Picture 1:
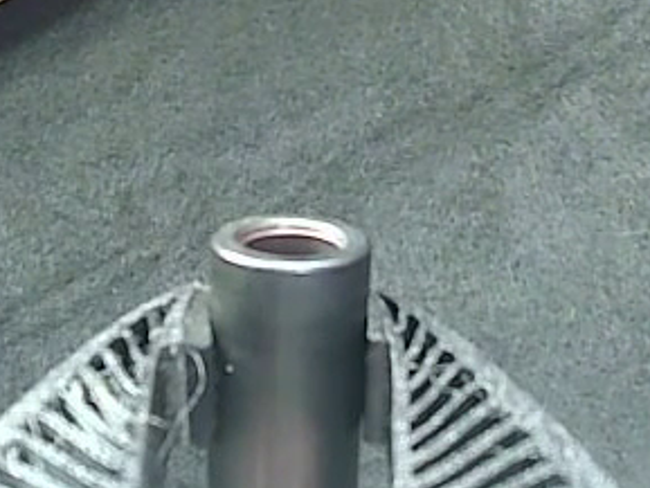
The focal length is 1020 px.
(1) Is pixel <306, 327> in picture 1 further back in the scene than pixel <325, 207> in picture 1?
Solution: No.
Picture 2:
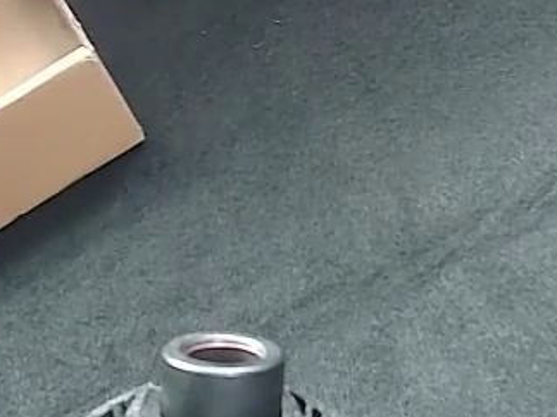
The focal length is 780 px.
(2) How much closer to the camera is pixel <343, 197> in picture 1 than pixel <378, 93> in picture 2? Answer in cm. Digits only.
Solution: 5.0
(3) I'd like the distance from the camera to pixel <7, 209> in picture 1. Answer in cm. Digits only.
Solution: 25.1
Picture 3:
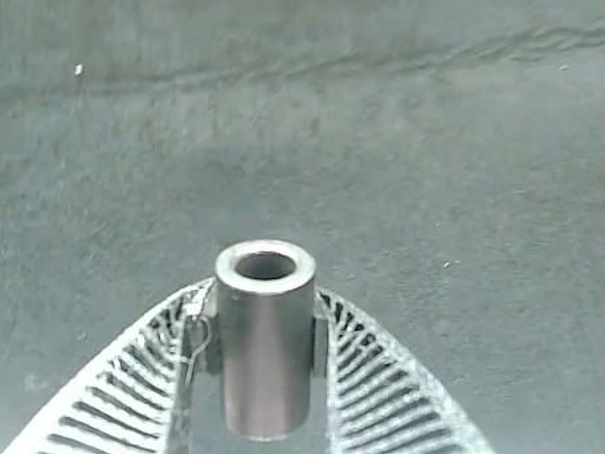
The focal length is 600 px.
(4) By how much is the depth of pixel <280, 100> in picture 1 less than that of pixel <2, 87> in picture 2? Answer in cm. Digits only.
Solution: 9.0
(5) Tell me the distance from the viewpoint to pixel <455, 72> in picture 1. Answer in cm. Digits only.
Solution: 22.7
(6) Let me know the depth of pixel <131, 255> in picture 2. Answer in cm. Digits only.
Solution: 26.0
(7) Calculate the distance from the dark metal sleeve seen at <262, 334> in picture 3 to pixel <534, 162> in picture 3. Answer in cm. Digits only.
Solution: 23.2
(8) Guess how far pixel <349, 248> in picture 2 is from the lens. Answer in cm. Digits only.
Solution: 23.7
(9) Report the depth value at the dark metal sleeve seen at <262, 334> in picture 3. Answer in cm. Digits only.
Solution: 11.9
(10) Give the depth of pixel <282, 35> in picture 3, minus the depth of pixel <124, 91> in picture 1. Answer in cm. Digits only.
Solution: 6.6
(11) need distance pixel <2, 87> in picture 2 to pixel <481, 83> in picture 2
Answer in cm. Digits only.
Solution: 19.4
